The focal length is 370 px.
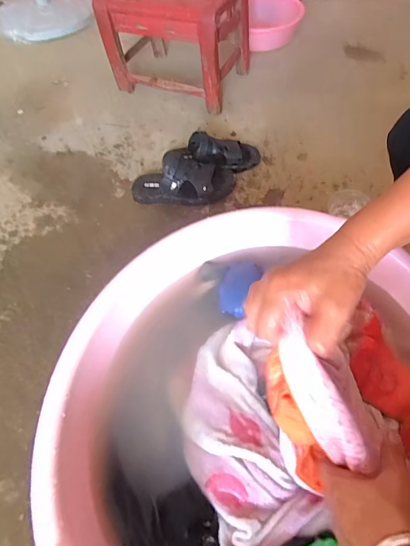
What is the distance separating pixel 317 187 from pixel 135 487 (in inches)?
27.57

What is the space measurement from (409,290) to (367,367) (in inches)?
5.62

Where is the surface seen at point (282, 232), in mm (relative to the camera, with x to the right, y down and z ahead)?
(142, -79, 661)

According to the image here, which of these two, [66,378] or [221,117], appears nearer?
[66,378]

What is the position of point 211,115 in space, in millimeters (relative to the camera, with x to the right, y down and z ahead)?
(22, -510, 1126)

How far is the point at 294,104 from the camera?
3.996 feet

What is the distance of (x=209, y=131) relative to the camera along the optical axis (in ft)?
3.617

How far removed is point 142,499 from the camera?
0.546 meters

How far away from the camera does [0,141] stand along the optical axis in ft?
3.855

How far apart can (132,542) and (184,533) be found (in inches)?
2.27

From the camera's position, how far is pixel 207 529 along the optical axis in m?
0.522

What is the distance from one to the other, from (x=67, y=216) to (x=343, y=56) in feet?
3.607

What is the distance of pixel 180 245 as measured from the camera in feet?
2.200

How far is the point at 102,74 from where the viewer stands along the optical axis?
1266mm

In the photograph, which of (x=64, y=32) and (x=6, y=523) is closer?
(x=6, y=523)

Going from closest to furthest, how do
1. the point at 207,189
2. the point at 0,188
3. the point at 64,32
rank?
the point at 207,189 → the point at 0,188 → the point at 64,32

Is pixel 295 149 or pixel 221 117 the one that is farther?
pixel 221 117

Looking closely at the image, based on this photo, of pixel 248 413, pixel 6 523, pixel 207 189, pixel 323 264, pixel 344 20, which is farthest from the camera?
pixel 344 20

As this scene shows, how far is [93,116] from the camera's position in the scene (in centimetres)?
117.3

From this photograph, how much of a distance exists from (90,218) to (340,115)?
2.920ft

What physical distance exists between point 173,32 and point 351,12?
2.823 feet

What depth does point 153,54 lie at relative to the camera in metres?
1.302

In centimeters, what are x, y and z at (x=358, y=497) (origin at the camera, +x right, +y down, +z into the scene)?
(13.1, 18.0, 33.5)
